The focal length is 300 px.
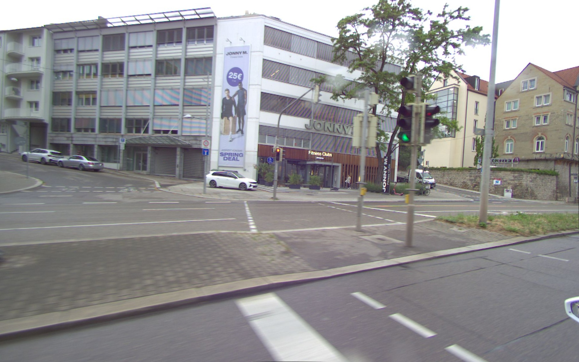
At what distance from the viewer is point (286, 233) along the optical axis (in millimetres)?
7212

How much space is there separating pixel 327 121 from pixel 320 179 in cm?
796

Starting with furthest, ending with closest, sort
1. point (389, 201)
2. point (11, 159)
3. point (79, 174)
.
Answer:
point (11, 159) > point (79, 174) > point (389, 201)

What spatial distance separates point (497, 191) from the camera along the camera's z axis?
4047cm

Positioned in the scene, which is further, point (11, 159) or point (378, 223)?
point (11, 159)

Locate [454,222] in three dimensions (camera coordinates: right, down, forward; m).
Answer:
(5.30, 1.23, 9.64)

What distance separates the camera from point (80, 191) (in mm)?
17476

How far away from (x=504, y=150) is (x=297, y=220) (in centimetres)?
5489

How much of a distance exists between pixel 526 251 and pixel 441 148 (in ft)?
162

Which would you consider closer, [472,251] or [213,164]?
[472,251]

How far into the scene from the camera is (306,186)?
90.6 feet

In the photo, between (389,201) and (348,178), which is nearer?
(389,201)

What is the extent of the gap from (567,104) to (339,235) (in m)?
56.9

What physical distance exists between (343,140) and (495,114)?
3335cm

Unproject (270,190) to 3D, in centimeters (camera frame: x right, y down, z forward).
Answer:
(-173, 56, 2468)

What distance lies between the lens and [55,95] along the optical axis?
38.4 m

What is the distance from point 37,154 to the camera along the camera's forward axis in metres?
32.2

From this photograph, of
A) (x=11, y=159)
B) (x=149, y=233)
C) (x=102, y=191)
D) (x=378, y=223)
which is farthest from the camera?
(x=11, y=159)

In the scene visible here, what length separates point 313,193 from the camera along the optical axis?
2386 centimetres

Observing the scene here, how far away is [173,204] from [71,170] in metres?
19.6

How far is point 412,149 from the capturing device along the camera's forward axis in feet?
21.9

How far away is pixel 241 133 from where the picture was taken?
1221 inches

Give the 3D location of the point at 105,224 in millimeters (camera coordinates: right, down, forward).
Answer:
(-5035, 1080, 8009)
